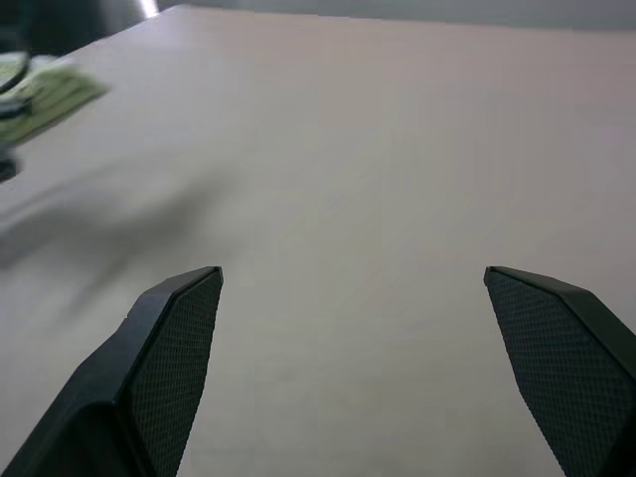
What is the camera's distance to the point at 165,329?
2.66 inches

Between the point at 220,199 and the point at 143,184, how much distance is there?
8.5cm

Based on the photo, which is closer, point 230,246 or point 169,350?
point 169,350

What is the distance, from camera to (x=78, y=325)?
246 millimetres

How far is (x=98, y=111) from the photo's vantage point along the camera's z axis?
0.503 meters

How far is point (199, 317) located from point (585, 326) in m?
0.075

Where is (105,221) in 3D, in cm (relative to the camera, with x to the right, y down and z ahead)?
(-17.1, -1.5, 31.9)

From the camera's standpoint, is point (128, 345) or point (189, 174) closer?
point (128, 345)

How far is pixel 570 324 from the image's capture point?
0.229 ft

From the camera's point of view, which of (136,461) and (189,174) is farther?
(189,174)

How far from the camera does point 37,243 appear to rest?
0.308 meters

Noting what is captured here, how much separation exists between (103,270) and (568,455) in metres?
0.282

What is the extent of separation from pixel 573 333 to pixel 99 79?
26.90 inches

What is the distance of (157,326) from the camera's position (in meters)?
0.067

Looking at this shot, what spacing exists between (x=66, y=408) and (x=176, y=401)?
0.020 m

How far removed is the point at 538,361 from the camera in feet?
0.261

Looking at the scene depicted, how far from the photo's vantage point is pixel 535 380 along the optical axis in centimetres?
8.1

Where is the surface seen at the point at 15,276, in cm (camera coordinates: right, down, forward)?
(-22.1, 2.8, 28.6)

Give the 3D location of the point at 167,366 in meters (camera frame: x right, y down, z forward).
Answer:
(-0.025, 0.022, 0.068)

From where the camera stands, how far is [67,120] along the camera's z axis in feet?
1.624
